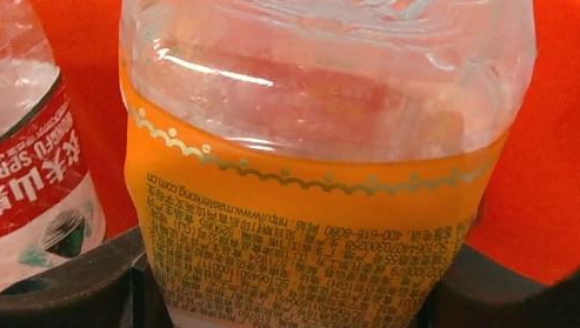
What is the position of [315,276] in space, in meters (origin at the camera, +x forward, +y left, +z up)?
(0.081, -0.004, -0.017)

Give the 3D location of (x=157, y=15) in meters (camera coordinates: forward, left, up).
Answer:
(0.075, 0.020, 0.022)

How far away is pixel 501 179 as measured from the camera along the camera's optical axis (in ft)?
0.77

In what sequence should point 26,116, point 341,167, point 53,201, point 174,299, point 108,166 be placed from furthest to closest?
point 108,166 > point 53,201 > point 26,116 > point 174,299 > point 341,167

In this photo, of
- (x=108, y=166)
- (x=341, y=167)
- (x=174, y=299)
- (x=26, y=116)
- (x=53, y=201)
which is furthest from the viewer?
(x=108, y=166)

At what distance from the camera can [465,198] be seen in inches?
2.89

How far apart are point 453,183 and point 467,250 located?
26 millimetres

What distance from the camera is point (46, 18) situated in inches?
8.77

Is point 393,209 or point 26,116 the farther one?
point 26,116

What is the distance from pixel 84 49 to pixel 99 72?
0.01 m

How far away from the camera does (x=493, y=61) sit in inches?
2.90

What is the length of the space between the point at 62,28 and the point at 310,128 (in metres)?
0.20

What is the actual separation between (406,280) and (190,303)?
0.04 metres

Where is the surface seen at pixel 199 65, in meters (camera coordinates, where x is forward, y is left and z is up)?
(0.070, 0.012, 0.014)

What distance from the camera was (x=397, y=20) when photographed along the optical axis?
7.6cm

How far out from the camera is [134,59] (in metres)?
0.07

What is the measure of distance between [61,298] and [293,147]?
35 millimetres

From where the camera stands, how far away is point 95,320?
68mm

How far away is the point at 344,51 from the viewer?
7.2 cm

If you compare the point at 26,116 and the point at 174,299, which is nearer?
the point at 174,299

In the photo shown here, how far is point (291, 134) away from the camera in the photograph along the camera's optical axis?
6.8 centimetres

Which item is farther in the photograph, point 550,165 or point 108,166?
point 108,166
